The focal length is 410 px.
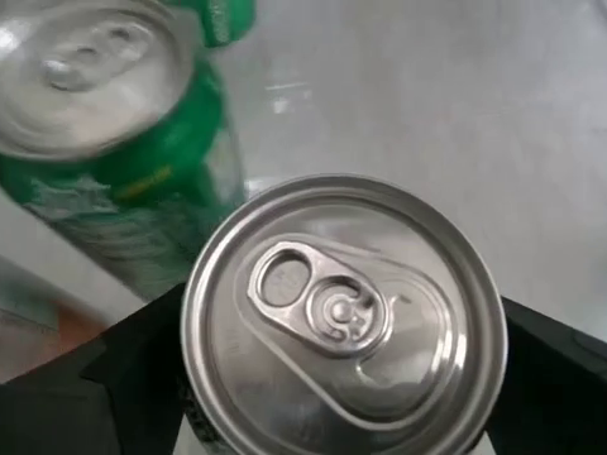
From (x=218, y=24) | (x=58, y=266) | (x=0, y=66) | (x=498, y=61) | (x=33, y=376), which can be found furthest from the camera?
(x=498, y=61)

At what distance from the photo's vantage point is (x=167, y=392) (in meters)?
0.08

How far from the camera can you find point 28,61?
0.09 m

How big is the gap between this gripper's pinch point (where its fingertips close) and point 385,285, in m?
0.04

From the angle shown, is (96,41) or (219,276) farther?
(96,41)

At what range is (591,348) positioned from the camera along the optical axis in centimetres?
7.0

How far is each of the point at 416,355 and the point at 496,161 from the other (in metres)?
0.20

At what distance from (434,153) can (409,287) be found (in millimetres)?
185

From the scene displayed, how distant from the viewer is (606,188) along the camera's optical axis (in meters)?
0.23

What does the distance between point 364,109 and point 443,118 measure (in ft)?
0.15

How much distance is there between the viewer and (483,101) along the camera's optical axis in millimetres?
258

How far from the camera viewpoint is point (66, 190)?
0.09 meters

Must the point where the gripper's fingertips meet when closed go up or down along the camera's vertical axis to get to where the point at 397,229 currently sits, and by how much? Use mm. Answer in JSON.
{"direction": "up", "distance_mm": 18}

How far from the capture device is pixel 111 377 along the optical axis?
6.2 cm

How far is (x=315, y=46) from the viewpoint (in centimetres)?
27.5

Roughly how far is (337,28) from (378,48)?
33 mm

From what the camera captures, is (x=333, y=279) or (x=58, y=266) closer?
(x=333, y=279)

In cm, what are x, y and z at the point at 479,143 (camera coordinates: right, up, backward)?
(10.2, 4.9, -24.5)

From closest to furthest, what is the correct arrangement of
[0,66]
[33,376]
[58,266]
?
[33,376]
[0,66]
[58,266]

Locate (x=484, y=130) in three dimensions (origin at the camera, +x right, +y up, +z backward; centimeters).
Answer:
(10.7, 5.7, -24.9)

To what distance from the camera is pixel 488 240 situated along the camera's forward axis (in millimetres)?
219

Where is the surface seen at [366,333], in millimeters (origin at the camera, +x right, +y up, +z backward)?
(10, -17, -69)

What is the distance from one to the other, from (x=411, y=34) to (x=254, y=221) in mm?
256

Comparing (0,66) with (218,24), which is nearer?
(0,66)

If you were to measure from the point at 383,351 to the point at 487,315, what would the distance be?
0.063 feet

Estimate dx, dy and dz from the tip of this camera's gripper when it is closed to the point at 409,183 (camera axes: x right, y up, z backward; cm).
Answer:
(5.3, 4.3, -12.3)

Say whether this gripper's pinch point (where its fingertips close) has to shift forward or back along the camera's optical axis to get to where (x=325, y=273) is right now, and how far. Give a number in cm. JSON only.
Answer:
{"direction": "back", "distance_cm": 3.8}
